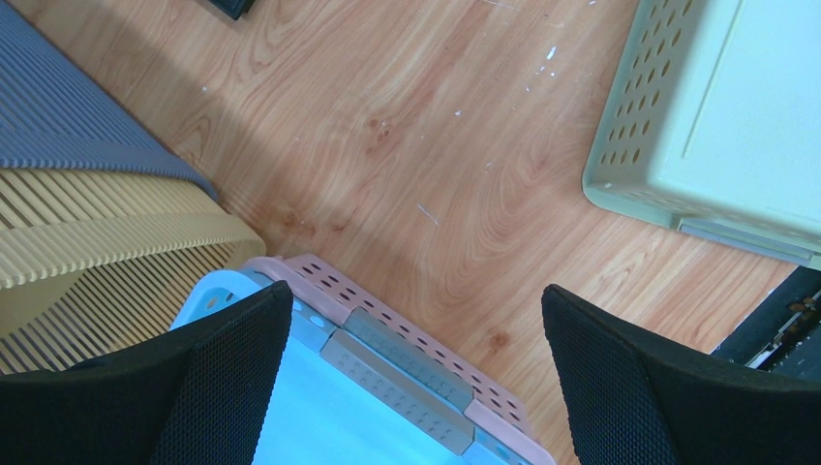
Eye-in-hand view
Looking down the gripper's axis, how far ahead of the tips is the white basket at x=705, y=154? 2.8 in
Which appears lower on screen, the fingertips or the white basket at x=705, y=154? the fingertips
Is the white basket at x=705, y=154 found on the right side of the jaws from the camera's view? yes
